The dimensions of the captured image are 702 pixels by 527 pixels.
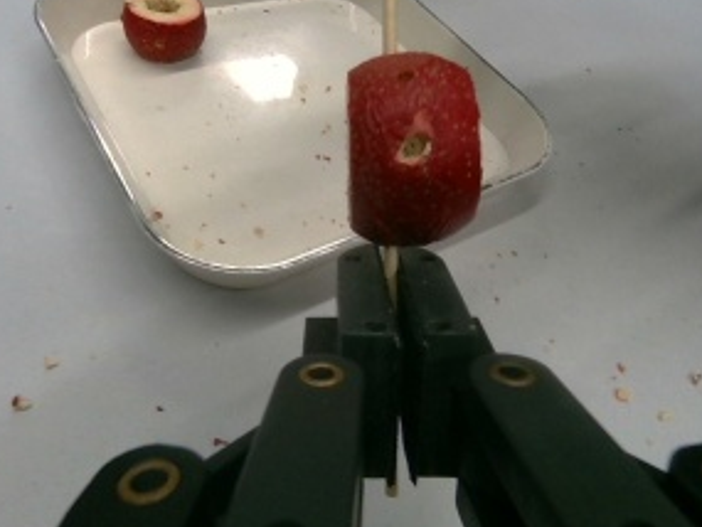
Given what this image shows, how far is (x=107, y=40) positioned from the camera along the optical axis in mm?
199

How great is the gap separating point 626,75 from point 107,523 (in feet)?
0.997

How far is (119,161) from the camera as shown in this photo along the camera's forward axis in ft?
0.510

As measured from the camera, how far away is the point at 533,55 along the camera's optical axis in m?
0.268

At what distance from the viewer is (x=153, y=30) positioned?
0.183 m

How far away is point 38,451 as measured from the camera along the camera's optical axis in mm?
116

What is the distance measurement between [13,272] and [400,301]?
111 mm

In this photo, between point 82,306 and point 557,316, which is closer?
point 82,306

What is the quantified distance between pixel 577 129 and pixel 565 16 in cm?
10.5

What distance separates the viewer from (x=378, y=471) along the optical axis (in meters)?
0.077

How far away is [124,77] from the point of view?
0.620 feet

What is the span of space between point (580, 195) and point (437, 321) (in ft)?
0.513

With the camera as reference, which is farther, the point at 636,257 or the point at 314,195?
the point at 636,257

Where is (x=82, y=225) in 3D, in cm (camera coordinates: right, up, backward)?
(-7.8, 1.1, -15.2)

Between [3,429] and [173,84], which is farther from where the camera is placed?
[173,84]

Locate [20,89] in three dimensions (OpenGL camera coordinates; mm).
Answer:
(-114, 60, -178)

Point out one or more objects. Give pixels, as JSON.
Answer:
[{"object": "thin wooden skewer", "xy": [392, 1]}]

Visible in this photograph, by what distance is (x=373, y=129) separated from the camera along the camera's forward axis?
7.7cm
